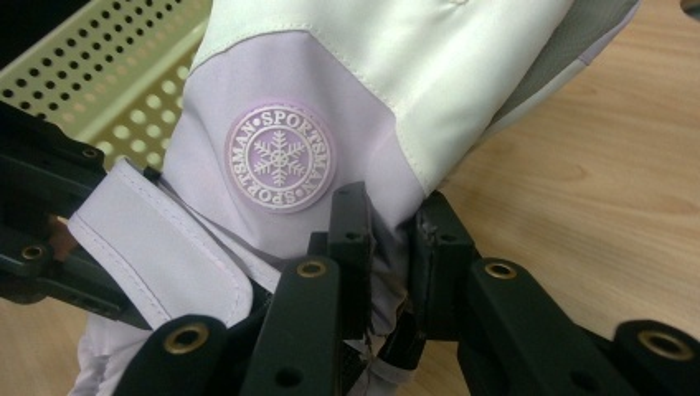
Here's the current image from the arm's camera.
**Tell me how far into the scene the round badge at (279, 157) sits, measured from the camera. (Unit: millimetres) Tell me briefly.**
94 mm from the camera.

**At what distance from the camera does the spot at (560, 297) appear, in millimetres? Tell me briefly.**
It's about 176 mm away.

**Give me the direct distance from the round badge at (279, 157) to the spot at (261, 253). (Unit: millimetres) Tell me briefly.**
Straight line: 26 mm.

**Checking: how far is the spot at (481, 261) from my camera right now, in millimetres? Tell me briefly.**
Depth: 75 mm.

